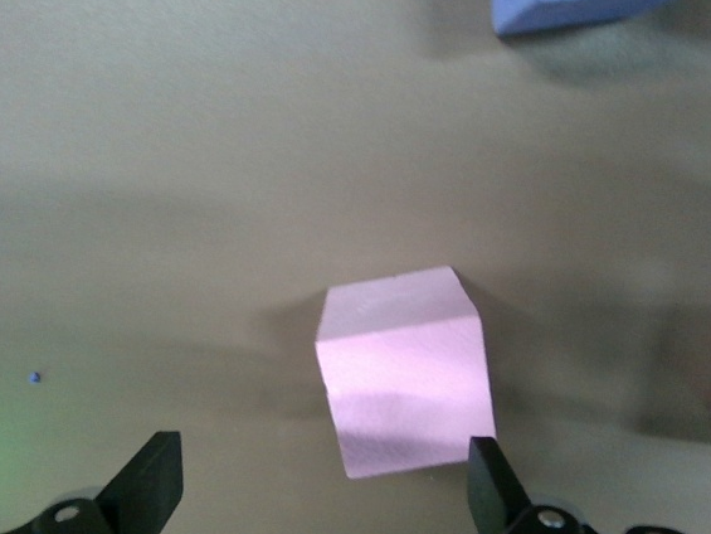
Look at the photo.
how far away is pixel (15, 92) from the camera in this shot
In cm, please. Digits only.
21.3
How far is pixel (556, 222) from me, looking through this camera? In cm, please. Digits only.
22.3
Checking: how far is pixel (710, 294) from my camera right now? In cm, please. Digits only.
23.0
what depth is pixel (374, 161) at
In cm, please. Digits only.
21.8
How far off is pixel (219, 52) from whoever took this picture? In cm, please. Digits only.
20.7
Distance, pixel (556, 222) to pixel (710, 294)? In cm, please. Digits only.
8.5
